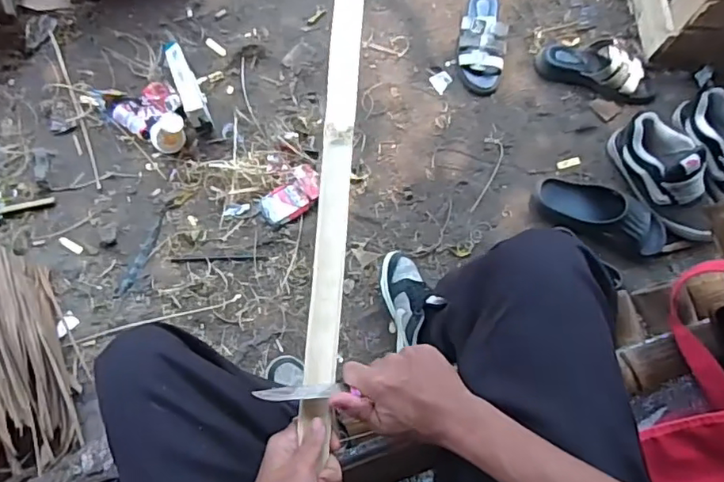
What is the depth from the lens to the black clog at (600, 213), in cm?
110.0
